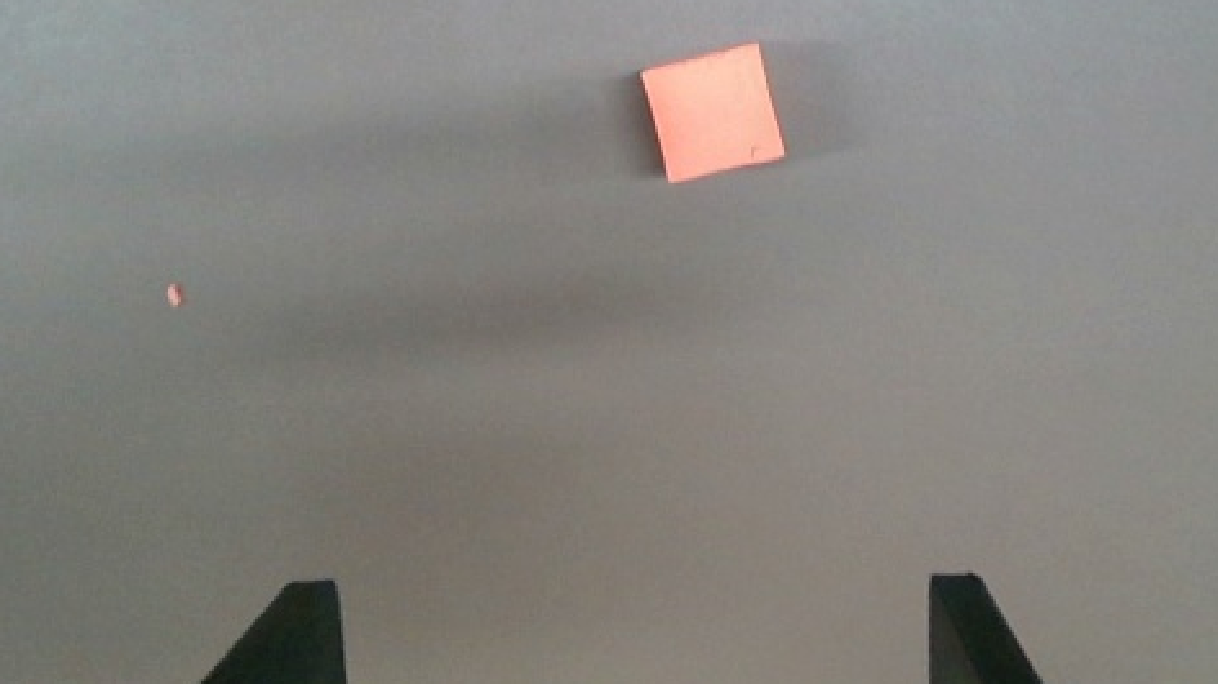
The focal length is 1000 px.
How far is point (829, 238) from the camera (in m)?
0.592
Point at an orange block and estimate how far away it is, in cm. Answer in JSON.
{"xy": [710, 101], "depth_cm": 51.8}
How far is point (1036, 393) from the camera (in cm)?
61.0
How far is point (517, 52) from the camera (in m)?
0.572
